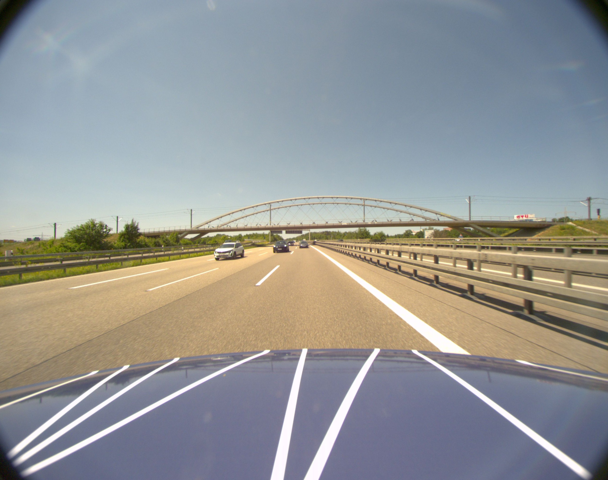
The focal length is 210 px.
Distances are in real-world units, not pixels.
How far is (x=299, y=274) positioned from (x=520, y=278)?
28.7 ft

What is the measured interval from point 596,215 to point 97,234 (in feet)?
367

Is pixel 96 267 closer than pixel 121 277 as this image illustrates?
No

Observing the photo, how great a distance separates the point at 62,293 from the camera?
27.1ft

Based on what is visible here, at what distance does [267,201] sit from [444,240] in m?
47.0

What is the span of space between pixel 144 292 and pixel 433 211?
64.7m

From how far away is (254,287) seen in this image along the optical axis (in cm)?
778

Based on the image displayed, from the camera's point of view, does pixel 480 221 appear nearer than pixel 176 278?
No

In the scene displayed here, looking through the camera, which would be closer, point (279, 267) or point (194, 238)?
point (279, 267)

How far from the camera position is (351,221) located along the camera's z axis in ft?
201

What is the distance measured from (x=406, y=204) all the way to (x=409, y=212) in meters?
10.5

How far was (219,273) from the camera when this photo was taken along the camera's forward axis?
11.9m

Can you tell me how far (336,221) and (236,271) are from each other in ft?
168

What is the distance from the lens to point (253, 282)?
8825 millimetres

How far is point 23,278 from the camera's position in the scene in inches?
451

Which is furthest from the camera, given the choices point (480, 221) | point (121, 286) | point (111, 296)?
point (480, 221)

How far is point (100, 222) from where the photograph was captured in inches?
1390

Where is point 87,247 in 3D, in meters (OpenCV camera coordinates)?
(-33.21, 0.76, 32.61)

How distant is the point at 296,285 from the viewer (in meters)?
7.87

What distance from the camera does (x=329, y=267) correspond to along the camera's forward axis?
1224 centimetres

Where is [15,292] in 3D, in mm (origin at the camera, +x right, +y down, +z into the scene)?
(-12181, 2088, 8983)

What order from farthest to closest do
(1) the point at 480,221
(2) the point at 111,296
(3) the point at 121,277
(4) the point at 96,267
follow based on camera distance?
(1) the point at 480,221, (4) the point at 96,267, (3) the point at 121,277, (2) the point at 111,296

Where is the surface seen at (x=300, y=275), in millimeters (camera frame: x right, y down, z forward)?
(-218, 1553, 9936)
